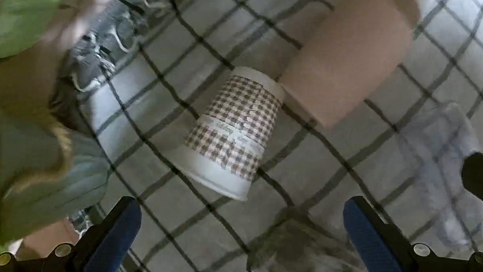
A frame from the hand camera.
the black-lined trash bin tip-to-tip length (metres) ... Not in view.
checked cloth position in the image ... 180,47
